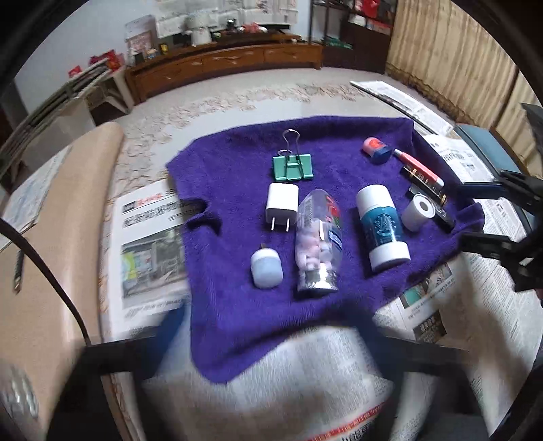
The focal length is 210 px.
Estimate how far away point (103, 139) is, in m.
0.240
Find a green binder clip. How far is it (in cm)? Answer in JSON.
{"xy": [292, 166], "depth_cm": 21.0}
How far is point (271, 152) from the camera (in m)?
0.237
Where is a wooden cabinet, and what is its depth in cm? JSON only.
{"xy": [231, 64], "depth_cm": 135.2}
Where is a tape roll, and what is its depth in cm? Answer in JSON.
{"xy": [418, 209], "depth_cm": 16.4}
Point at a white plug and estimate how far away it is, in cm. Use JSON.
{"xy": [281, 206], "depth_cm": 17.0}
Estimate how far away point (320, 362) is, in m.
0.136
